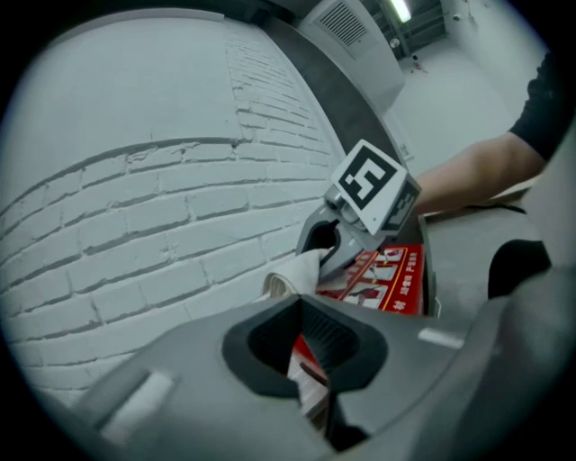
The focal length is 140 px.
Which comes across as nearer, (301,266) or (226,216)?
(301,266)

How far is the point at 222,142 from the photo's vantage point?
275 mm

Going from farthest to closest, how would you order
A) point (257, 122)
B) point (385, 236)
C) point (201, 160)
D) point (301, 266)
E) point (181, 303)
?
point (257, 122)
point (201, 160)
point (181, 303)
point (301, 266)
point (385, 236)

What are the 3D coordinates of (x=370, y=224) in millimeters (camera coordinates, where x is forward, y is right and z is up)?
(115, 71, 4)

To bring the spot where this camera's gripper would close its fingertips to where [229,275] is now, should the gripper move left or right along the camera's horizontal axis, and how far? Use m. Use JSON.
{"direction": "left", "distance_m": 0.133}

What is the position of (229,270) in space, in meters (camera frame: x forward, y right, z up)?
(0.245, -0.123, -0.082)

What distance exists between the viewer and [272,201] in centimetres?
33.0

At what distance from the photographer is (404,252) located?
0.919 ft

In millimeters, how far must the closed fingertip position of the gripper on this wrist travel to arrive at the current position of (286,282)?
39

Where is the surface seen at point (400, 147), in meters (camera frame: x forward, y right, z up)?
(1.968, 2.060, 1.569)

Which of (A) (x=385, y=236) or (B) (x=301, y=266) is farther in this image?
(B) (x=301, y=266)

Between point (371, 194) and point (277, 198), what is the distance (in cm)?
25.8

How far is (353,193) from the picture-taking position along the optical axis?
132mm

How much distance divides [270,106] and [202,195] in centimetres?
42.1

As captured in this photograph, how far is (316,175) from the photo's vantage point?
45.1 centimetres

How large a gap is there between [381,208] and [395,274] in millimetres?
203

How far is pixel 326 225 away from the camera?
0.191 metres

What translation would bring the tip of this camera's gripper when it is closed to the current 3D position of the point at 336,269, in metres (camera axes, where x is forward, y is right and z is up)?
(0.058, 0.048, 0.000)

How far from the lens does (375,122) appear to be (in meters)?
0.406

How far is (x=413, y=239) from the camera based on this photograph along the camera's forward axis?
42.5cm

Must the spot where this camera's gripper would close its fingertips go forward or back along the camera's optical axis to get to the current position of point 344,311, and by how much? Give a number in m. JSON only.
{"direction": "back", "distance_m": 0.034}

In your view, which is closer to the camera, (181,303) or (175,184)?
(181,303)

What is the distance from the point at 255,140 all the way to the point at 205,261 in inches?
12.99

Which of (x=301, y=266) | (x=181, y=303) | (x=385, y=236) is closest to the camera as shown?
(x=385, y=236)

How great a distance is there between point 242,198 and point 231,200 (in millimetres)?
25

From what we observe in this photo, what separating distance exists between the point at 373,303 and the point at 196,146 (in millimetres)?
462

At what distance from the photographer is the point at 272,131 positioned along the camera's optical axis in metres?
0.375
